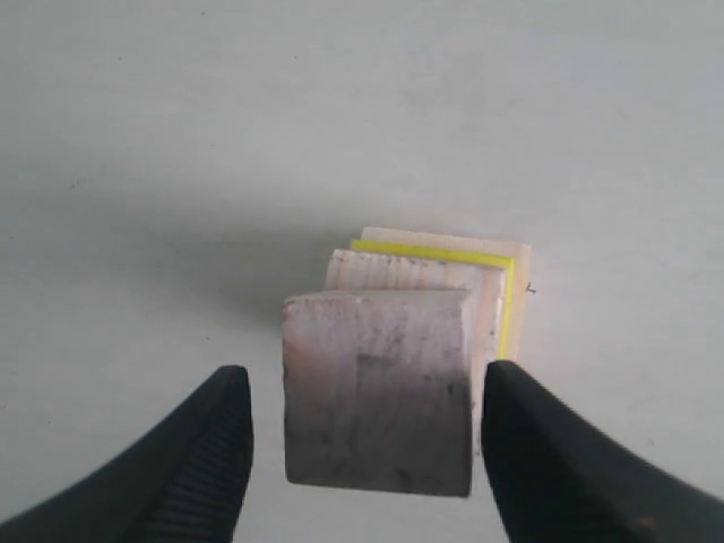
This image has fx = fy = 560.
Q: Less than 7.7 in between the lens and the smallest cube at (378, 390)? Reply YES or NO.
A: YES
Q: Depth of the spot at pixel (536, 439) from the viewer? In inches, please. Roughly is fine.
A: ~3 in
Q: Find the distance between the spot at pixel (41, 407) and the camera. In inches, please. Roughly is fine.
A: ~17 in
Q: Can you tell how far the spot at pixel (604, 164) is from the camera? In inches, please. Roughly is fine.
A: ~13 in
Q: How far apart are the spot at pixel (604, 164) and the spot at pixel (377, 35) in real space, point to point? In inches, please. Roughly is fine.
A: ~6 in
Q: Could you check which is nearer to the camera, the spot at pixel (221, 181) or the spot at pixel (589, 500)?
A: the spot at pixel (589, 500)
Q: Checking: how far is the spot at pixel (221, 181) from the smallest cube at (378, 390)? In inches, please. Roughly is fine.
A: ~11 in
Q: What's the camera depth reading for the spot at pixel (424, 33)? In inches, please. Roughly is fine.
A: ~14 in
